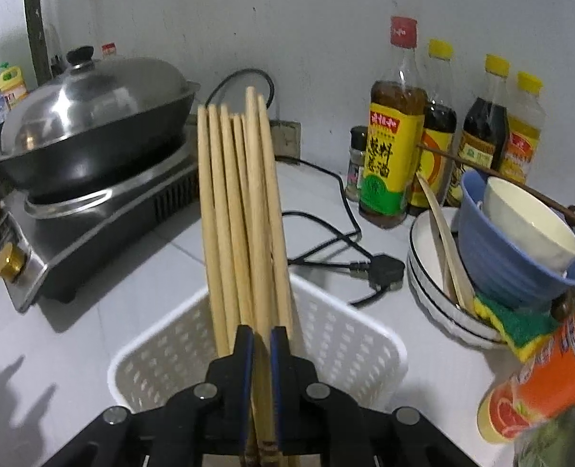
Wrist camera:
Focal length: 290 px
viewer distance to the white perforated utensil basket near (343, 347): 137 millimetres
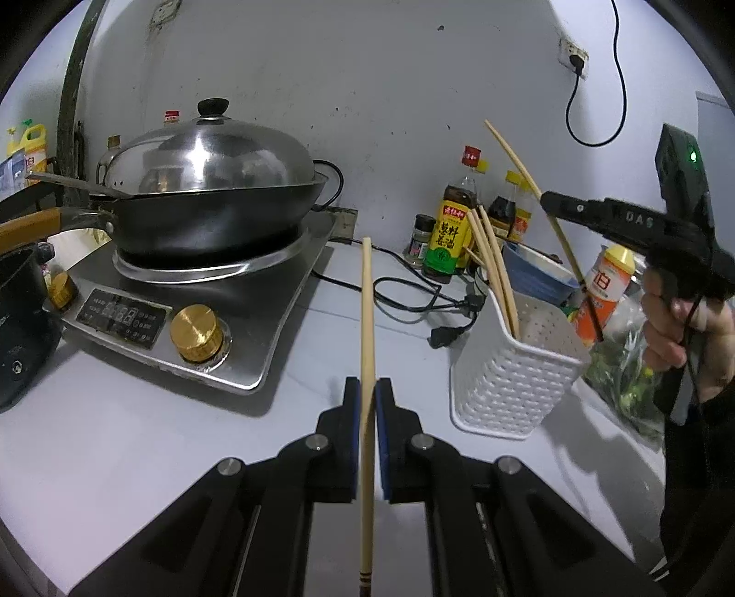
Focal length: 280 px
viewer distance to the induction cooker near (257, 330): 208 millimetres
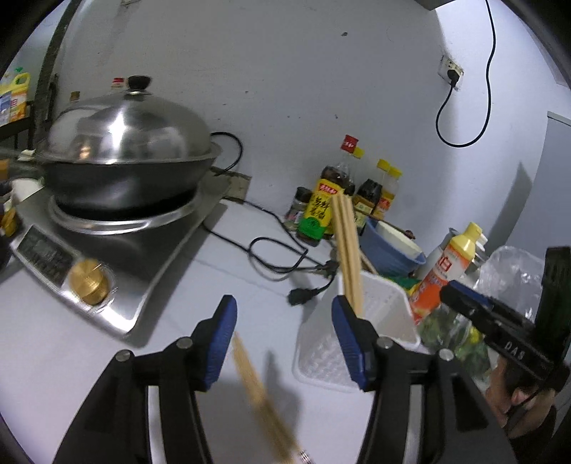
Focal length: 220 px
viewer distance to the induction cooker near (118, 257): 185 millimetres
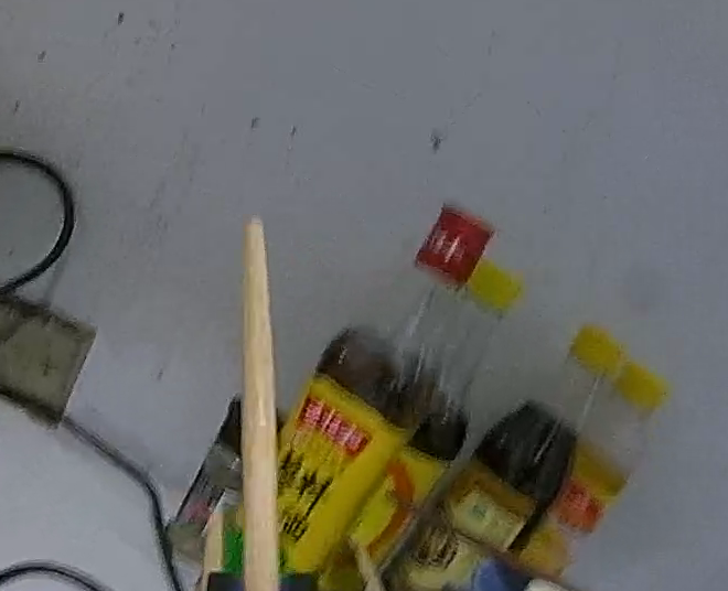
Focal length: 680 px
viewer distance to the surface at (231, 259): 448 millimetres
